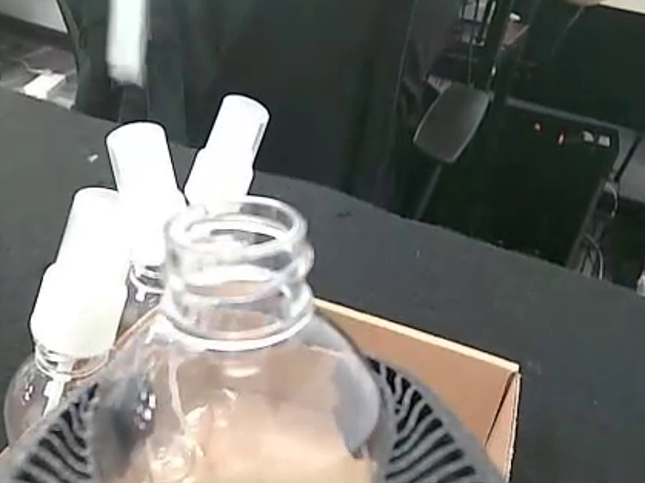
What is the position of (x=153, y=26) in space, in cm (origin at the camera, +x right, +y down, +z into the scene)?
(-17.2, -21.8, 70.6)

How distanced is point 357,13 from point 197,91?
0.614 ft

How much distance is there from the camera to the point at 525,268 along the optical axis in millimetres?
442

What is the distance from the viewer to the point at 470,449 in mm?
100

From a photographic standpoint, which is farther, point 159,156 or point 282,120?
point 282,120

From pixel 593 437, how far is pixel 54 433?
29.1cm

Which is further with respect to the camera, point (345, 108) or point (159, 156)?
point (345, 108)

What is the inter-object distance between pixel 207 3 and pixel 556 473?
1.836 ft

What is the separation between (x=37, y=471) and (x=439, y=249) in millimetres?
373

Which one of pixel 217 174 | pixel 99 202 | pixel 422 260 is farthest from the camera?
pixel 422 260

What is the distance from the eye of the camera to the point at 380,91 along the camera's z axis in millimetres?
762

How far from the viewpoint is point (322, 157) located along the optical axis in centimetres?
81.2

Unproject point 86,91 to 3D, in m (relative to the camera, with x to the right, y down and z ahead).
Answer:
(-0.256, -0.163, 0.750)

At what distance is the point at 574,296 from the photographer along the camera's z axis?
0.425 m

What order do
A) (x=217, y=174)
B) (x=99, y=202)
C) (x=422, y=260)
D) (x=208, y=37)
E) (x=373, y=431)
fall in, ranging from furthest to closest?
(x=208, y=37), (x=422, y=260), (x=217, y=174), (x=99, y=202), (x=373, y=431)

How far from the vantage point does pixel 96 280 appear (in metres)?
0.189

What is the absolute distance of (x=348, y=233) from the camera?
18.01 inches

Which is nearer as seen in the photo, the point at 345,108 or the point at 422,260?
the point at 422,260

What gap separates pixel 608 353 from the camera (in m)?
0.385

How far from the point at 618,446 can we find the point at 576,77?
4.210 ft

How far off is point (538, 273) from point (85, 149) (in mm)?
355

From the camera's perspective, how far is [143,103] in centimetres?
74.7

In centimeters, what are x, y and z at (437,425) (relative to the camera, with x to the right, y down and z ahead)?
(1.7, 2.8, 10.6)
